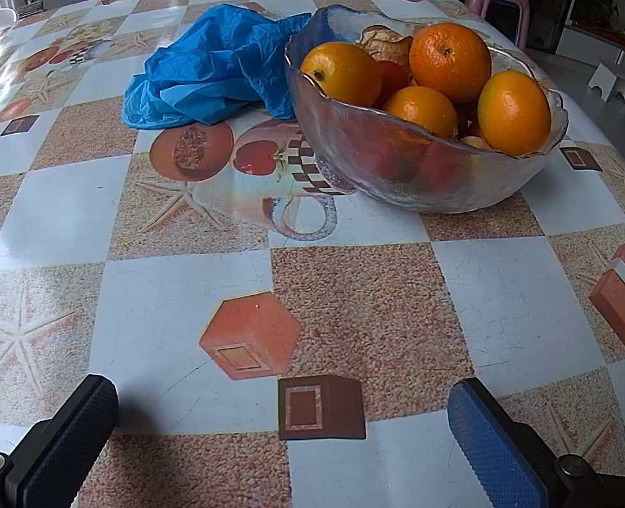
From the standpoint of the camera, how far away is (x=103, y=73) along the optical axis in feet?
0.78

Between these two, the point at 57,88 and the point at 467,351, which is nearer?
the point at 467,351

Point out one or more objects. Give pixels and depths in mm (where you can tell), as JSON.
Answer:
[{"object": "checked tablecloth", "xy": [174, 314], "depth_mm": 127}, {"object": "crumpled blue plastic bag", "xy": [212, 67], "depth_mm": 183}, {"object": "oranges", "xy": [450, 60], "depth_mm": 151}, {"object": "glass bowl", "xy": [412, 161]}]

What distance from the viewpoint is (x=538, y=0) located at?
4.942 feet

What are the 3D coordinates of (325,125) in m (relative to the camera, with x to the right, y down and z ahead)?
(0.005, -0.046, 0.136)

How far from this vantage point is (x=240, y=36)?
0.19 metres

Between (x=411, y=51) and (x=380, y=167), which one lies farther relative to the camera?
(x=411, y=51)

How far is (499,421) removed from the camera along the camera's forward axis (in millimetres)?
82

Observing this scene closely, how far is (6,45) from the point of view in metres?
0.31

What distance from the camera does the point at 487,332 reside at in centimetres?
13.1

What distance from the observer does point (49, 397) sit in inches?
4.07

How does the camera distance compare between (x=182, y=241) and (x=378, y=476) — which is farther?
(x=182, y=241)

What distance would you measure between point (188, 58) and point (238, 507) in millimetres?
204

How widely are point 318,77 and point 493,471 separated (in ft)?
0.47

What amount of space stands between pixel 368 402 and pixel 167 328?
6.9 centimetres

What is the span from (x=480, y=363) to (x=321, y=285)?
0.06 metres

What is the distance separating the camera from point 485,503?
3.70 inches

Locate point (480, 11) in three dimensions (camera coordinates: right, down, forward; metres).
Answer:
(0.671, -0.936, 1.230)
